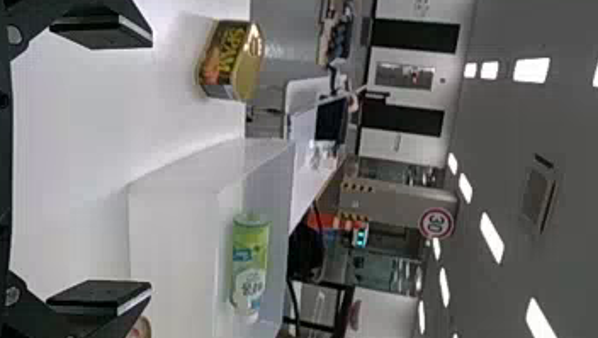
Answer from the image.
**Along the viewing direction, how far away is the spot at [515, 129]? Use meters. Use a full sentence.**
The distance from the camera to the spot at [515, 129] is 4.8 m.

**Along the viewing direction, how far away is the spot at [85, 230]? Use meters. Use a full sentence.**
The distance from the camera to the spot at [85, 230] is 0.3 m.

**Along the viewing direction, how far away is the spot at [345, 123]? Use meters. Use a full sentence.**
The distance from the camera to the spot at [345, 123] is 1.6 m.

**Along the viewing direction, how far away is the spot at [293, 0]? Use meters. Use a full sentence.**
The distance from the camera to the spot at [293, 0] is 3.4 m.

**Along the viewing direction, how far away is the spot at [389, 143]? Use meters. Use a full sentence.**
The distance from the camera to the spot at [389, 143] is 9.6 m.

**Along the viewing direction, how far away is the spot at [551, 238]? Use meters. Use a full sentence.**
The distance from the camera to the spot at [551, 238] is 3.4 m.

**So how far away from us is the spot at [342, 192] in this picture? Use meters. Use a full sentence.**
The distance from the camera to the spot at [342, 192] is 8.2 m.

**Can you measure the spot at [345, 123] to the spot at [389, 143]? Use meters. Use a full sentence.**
The vector from the spot at [345, 123] to the spot at [389, 143] has a length of 8.4 m.

